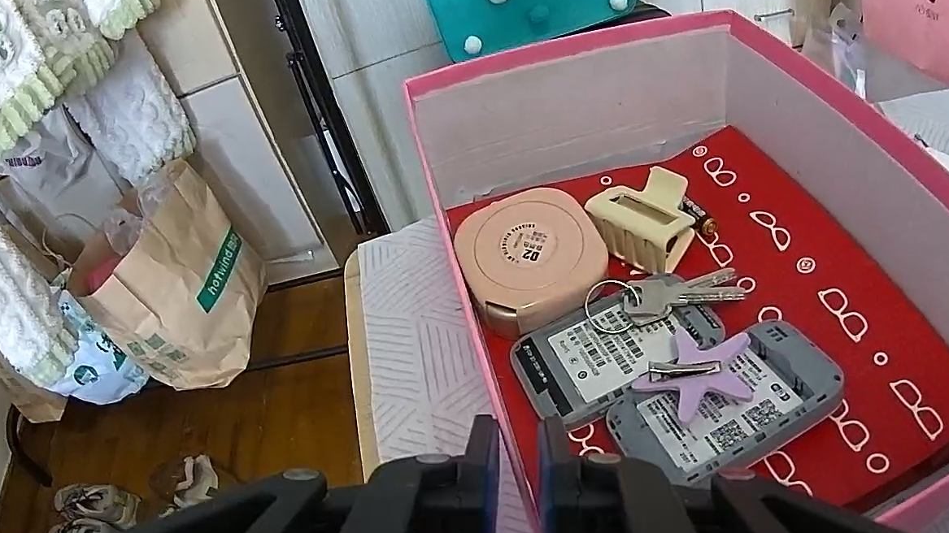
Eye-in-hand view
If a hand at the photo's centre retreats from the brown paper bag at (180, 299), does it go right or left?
right

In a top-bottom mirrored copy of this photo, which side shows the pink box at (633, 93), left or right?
right

